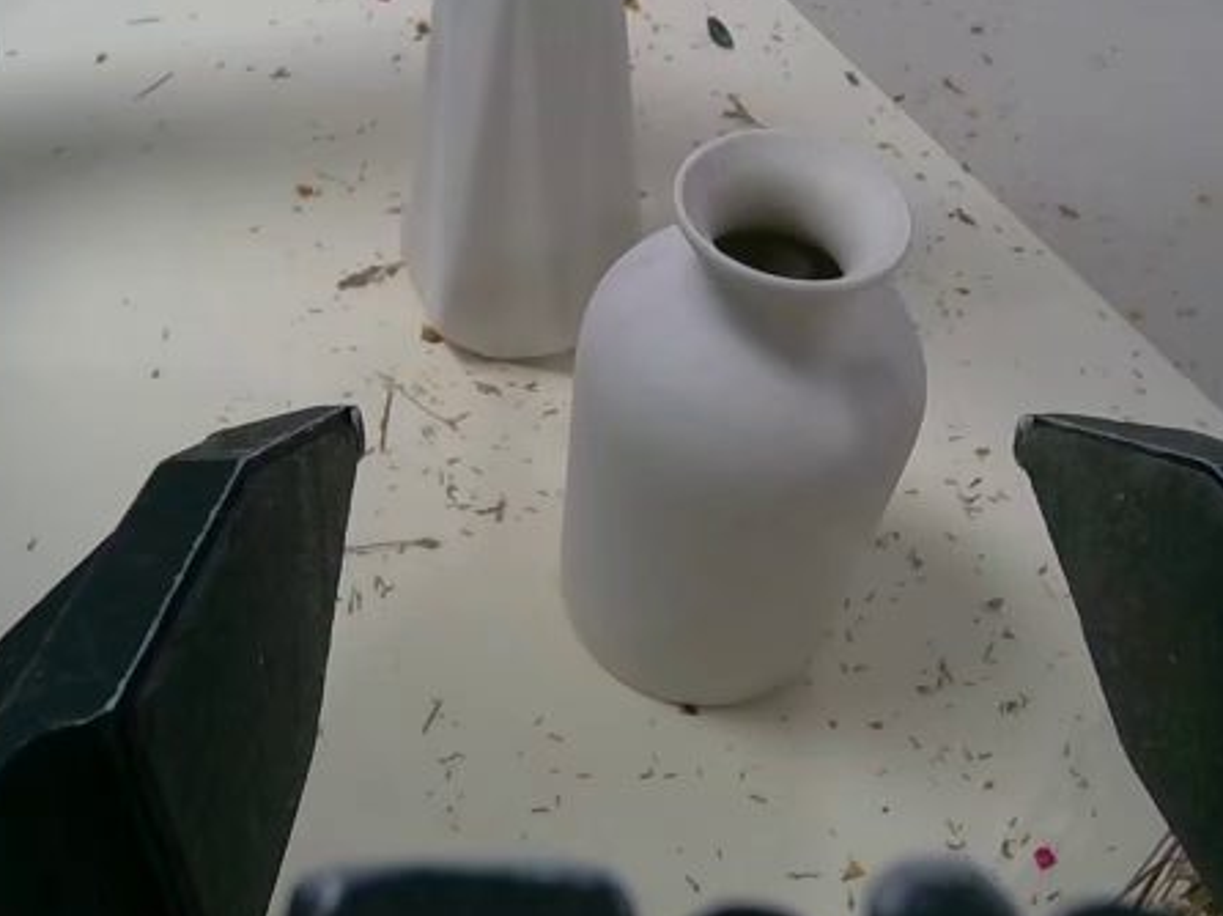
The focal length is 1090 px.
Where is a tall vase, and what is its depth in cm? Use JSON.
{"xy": [749, 360], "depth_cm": 20.1}
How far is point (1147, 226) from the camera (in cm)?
43.6
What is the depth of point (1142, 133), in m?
0.482
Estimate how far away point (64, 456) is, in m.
0.310
